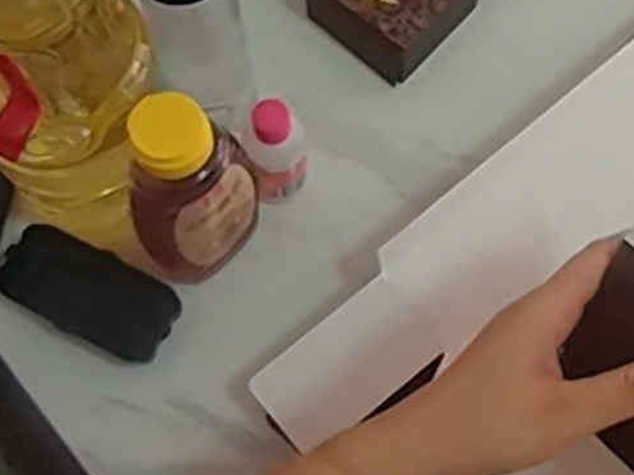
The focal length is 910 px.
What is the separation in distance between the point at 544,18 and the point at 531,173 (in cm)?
15.9

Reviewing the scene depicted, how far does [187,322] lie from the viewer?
0.57m

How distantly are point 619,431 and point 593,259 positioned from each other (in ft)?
0.25

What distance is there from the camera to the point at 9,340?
57.7 cm

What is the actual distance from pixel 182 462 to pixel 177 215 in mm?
157

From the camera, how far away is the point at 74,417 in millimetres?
555

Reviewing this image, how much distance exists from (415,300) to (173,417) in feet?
0.53

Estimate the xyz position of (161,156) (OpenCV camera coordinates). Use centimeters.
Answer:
(-7.7, -4.0, 45.3)

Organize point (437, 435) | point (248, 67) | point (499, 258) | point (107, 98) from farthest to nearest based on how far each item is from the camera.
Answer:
point (248, 67) → point (499, 258) → point (107, 98) → point (437, 435)

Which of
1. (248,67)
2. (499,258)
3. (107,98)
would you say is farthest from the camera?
(248,67)

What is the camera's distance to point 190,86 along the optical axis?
58.7 centimetres

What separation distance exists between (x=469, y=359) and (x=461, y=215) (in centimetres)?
15.5

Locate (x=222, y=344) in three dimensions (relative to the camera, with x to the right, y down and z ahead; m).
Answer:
(-0.058, 0.066, 0.564)

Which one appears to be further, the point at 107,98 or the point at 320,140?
the point at 320,140

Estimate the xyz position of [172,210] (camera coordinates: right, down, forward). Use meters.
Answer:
(-0.077, -0.014, 0.485)

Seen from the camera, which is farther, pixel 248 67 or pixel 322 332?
pixel 248 67

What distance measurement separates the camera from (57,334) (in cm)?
57.2

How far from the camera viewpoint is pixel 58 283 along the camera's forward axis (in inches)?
22.40

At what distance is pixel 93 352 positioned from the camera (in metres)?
0.56

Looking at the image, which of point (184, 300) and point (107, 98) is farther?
point (184, 300)

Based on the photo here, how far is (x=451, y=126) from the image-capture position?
62.4 cm

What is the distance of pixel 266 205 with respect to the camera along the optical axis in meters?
0.59

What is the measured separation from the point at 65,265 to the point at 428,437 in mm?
283
